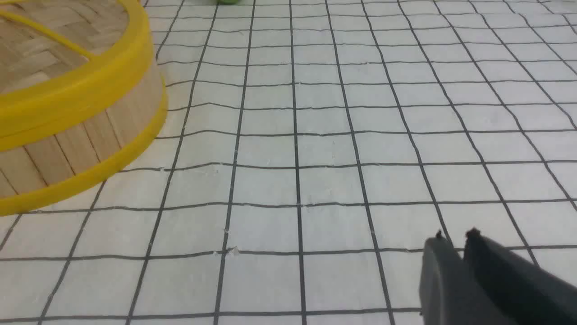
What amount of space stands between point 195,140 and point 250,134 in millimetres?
45

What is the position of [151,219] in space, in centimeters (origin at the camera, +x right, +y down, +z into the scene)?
(-9.7, 3.3, 27.3)

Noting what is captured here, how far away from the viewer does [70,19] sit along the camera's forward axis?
308 millimetres

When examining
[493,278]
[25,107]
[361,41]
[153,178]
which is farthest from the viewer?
[361,41]

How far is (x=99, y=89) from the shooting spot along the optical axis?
0.27m

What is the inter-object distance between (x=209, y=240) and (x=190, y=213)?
0.092 ft

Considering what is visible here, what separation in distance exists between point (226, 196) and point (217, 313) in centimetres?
8.8

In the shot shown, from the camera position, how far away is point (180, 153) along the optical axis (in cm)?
32.2

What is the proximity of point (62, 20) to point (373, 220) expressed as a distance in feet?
0.88

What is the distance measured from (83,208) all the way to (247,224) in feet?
0.38

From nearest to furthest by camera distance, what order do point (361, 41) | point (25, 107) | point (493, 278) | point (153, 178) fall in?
point (493, 278) < point (25, 107) < point (153, 178) < point (361, 41)

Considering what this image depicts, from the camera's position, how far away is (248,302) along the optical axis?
0.746 ft

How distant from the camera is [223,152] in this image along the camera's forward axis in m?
0.32

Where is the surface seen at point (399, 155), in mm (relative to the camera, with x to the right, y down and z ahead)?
(79, -12, 315)

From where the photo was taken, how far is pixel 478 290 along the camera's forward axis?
8.9 centimetres

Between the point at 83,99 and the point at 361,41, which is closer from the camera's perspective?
the point at 83,99

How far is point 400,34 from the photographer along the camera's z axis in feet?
1.52

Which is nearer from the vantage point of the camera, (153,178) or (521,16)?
(153,178)

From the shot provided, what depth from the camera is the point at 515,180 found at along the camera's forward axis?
0.29 meters

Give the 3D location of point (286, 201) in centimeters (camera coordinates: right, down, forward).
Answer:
(-0.7, 2.2, 28.3)

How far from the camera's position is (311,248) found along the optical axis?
254mm

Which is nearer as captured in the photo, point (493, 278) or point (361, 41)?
point (493, 278)

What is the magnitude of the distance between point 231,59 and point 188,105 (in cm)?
8.8
